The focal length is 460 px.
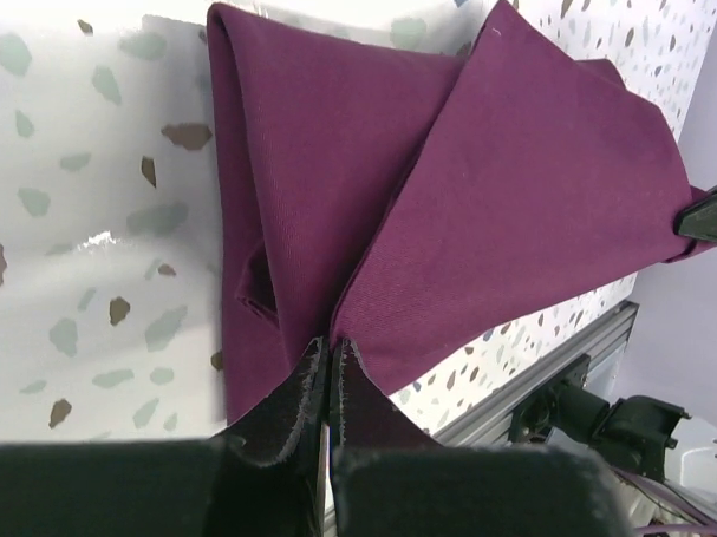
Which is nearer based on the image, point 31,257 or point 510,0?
point 31,257

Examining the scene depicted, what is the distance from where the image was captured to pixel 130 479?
0.105 feet

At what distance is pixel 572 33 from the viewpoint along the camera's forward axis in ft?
1.207

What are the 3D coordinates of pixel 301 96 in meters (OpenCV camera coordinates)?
(-0.021, -0.065, 0.173)

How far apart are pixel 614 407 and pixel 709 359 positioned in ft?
0.944

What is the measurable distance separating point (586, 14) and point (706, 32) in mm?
367

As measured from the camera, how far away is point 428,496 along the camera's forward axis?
0.032 metres

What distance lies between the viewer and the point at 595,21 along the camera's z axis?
388 millimetres

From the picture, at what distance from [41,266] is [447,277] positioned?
6.03 inches

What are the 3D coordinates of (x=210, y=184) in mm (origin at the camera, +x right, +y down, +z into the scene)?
(-65, -37, 204)

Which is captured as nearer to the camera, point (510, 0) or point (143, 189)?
point (143, 189)

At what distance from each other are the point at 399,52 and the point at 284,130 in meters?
0.086

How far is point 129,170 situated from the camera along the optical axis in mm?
180

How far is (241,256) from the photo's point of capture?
211mm

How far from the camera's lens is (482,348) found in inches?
17.44

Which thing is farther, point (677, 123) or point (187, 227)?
point (677, 123)

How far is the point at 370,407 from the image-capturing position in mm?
89

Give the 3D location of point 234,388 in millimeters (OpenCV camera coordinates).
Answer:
(-65, 63, 241)

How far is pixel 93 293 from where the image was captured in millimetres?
186

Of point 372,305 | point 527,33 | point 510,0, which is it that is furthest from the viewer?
point 510,0

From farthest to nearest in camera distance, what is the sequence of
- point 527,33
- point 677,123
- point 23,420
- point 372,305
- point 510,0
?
point 677,123 → point 510,0 → point 527,33 → point 23,420 → point 372,305

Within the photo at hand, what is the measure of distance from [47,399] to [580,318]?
60.4 centimetres

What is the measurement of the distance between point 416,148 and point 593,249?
0.395 ft
